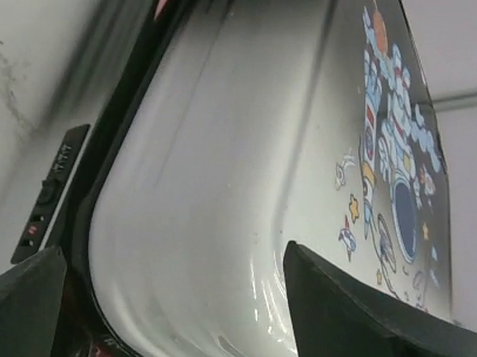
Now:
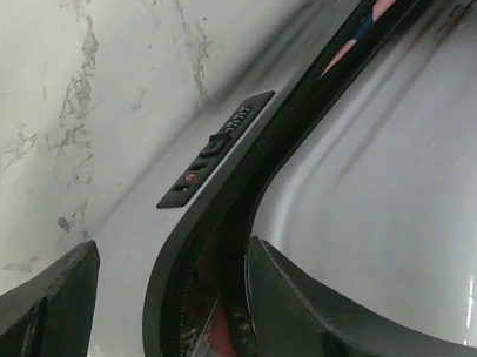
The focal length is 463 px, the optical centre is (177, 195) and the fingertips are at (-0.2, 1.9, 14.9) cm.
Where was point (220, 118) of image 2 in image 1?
[48, 153]
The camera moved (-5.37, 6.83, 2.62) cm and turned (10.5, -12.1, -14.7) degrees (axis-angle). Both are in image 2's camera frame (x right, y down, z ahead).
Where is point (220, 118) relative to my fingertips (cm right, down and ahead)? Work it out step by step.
In image 1: (48, 153)
Lens distortion: small
Corrected for the turn = (48, 153) rotated by (-10.5, 12.1, 14.7) degrees = (152, 219)
Disparity in y = 219 - 118 = 101 px
Pixels from centre = 219 - 195 = 24 px
Depth = (focal length · move down - pixels from centre · move ahead) / disparity = (463 · 6.83 - 24 · 2.62) / 101 = (3162.29 - 62.88) / 101 = 3099.41 / 101 = 30.7 cm
Right of the camera = (x - centre x) · depth / focal length = (220 - 177) · 30.7 / 463 = 2.9 cm
Down from the camera = (y - centre y) · depth / focal length = (118 - 195) · 30.7 / 463 = -5.1 cm
Offset = (right, down, depth) - fingertips = (2.9, -5.1, 30.7) - (-0.2, 1.9, 14.9) = (3.1, -7.0, 15.8) cm
Between the fingers? no
